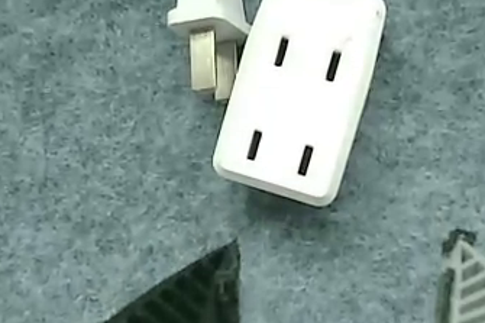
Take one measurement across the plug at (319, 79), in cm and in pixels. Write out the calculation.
Physical size ≈ 2.9 cm
Edges: (242, 56), (366, 93)
Size in pixels = sqrt((366 - 242)^2 + (93 - 56)^2) = 129 px
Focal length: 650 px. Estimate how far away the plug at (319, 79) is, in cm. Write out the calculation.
Depth = focal length * physical size / size in pixels = 650 * 2.9 / 129 = 14.6 cm
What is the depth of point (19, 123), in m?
0.179
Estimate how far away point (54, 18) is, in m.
0.176
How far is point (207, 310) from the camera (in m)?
0.109
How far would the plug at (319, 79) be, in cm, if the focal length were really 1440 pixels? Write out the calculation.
Depth = focal length * physical size / size in pixels = 1440 * 2.9 / 129 = 32.4 cm
